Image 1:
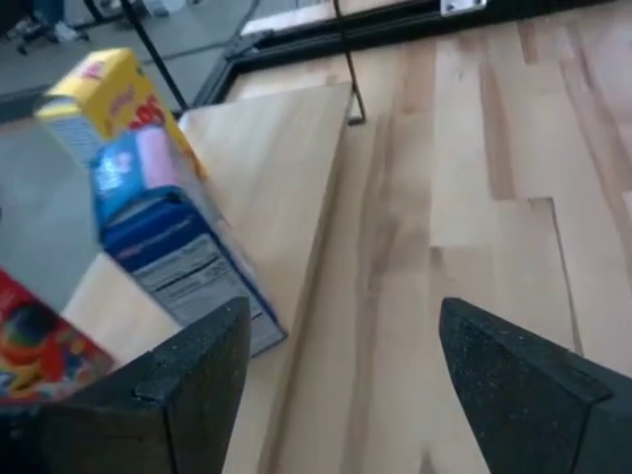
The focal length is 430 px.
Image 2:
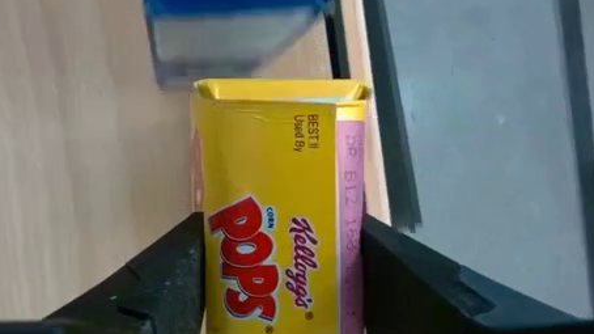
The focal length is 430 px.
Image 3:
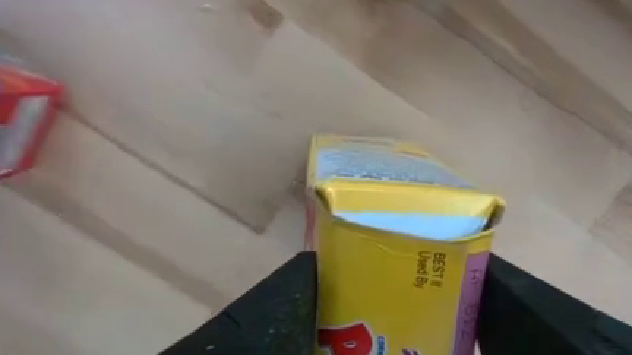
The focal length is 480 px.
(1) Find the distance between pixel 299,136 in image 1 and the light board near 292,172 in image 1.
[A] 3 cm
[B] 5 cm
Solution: [B]
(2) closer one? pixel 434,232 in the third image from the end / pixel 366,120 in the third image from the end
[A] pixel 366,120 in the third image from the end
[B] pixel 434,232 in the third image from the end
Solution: [B]
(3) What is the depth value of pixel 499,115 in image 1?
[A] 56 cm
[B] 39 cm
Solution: [B]
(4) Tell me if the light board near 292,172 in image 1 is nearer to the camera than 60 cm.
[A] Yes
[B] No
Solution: [A]
